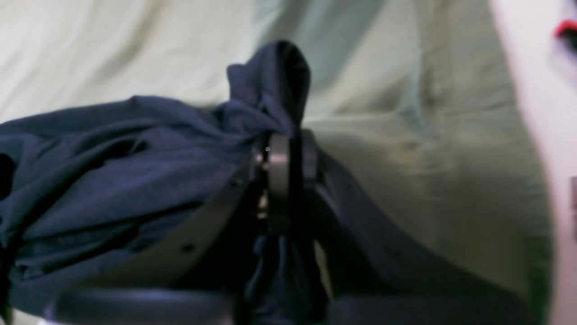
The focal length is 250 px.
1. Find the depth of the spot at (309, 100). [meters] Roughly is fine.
It's about 0.19 m away.
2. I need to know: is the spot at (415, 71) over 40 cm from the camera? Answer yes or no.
no
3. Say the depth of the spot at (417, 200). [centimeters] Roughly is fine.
16 cm, roughly.
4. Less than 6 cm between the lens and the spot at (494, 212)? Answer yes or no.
no
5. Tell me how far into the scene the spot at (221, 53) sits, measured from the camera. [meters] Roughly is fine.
Roughly 0.21 m.
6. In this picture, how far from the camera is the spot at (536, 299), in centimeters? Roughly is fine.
Close to 14 cm.
